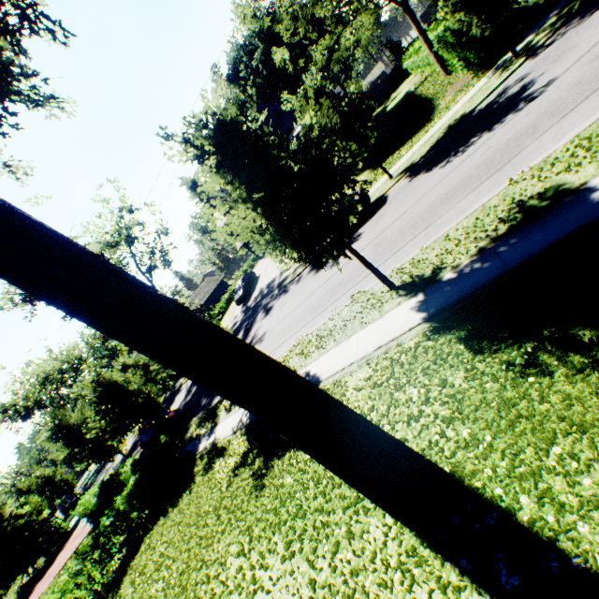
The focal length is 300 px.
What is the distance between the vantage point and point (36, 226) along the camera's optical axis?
2.47 meters

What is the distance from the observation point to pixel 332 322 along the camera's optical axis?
35.8ft

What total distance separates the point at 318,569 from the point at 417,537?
5.77 feet

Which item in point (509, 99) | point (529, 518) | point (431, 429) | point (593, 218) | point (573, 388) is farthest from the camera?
point (509, 99)

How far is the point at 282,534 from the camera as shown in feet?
18.3

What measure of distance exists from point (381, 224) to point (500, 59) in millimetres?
11311

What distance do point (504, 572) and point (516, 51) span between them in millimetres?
18765

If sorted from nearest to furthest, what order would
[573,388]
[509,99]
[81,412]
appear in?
1. [573,388]
2. [509,99]
3. [81,412]

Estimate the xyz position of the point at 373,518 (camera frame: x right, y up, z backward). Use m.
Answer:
(1.09, -3.19, -4.37)

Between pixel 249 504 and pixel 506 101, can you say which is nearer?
pixel 249 504

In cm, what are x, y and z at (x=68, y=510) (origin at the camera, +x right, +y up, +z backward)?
(-2872, -2627, -3728)

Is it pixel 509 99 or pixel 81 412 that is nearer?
pixel 509 99

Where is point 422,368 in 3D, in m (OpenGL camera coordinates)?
(2.40, -1.34, -5.84)

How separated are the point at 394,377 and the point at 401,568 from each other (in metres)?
3.28

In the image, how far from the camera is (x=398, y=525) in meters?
3.94

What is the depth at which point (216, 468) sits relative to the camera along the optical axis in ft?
35.0

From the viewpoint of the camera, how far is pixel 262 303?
2525 centimetres

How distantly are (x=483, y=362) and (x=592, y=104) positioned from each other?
7.40 meters

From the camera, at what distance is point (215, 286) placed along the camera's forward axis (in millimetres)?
50875

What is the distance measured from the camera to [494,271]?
6.08 m

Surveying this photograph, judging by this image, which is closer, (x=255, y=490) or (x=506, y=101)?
(x=255, y=490)

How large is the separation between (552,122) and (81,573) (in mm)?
20974

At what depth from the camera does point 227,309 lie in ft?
149
